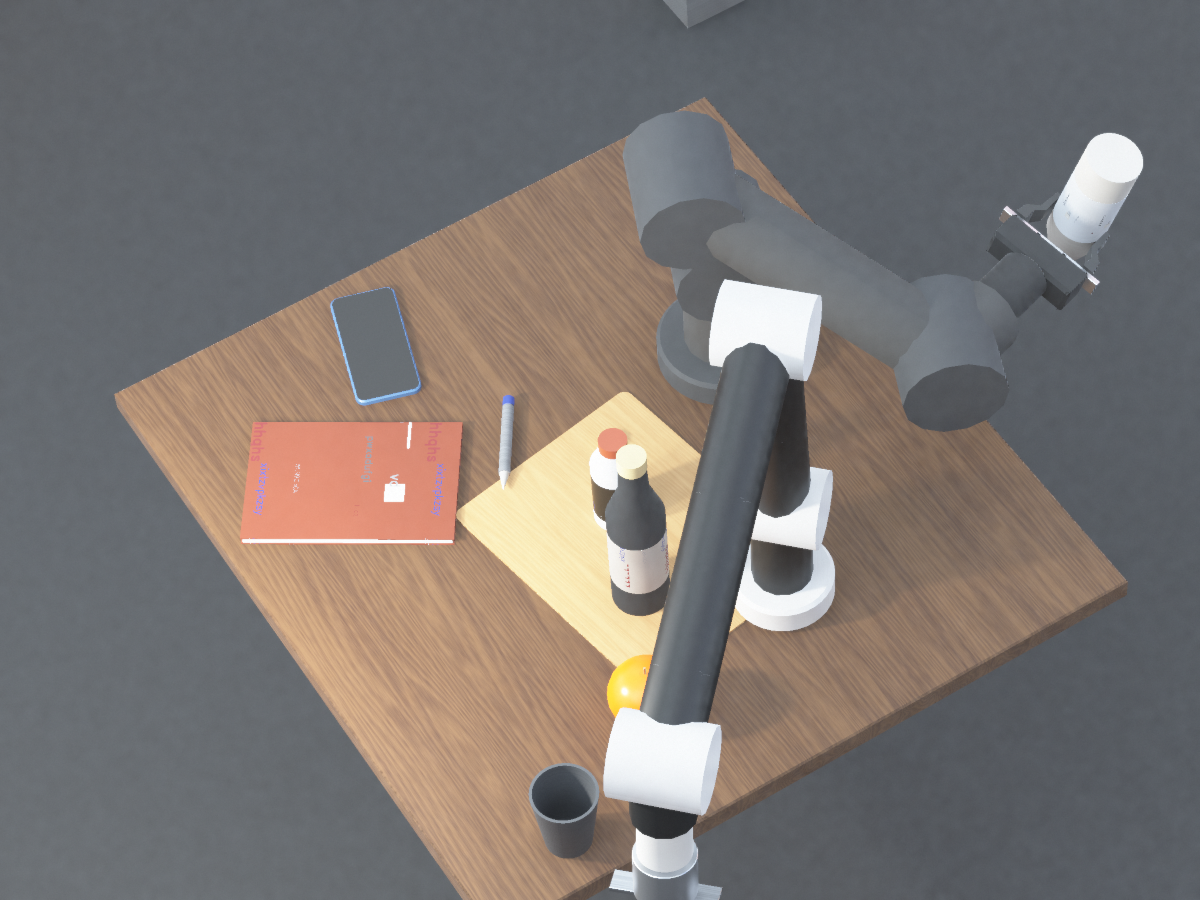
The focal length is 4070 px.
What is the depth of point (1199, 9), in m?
5.528
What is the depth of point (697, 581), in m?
3.619
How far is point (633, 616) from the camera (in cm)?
412.2
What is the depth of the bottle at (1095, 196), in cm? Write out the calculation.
Real size ≈ 5.9 cm
Endpoints: (1068, 181), (1119, 209)
Apparent size = sqrt((1119 - 1068)^2 + (209 - 181)^2) = 58 px
Distance = focal length * real size / apparent size = 4070 * 5.9 / 58 = 414.0 cm
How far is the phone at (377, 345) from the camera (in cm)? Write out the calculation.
Real size ≈ 6.9 cm
Endpoints: (344, 354), (407, 337)
Apparent size = sqrt((407 - 344)^2 + (354 - 337)^2) = 65 px
Distance = focal length * real size / apparent size = 4070 * 6.9 / 65 = 432.0 cm
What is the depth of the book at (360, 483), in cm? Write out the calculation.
Real size ≈ 22.1 cm
Endpoints: (246, 483), (458, 483)
Apparent size = 458 - 246 = 212 px
Distance = focal length * real size / apparent size = 4070 * 22.1 / 212 = 424.3 cm
